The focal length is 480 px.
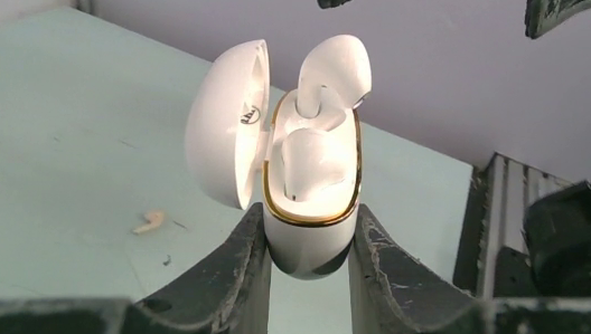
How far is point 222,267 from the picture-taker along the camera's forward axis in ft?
0.313

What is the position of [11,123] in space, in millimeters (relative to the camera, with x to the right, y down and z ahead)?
(-313, -49, 546)

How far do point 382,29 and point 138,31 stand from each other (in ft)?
1.403

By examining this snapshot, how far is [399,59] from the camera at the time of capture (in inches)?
27.13

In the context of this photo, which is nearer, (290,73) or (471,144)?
(471,144)

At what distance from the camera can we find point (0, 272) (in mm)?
401

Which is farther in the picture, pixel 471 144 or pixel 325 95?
pixel 471 144

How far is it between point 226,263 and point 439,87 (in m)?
0.645

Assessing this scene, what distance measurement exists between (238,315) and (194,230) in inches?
16.23

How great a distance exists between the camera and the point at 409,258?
0.325ft

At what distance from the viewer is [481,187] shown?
2.175 ft

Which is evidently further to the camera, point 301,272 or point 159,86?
point 159,86

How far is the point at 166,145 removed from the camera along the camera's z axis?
0.571m

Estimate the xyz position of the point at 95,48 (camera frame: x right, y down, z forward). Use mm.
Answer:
(-291, -174, 715)

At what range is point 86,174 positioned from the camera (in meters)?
0.507

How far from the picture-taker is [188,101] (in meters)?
0.655

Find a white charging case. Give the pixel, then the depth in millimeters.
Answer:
[303,209], 103 millimeters

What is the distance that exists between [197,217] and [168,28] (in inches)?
17.38
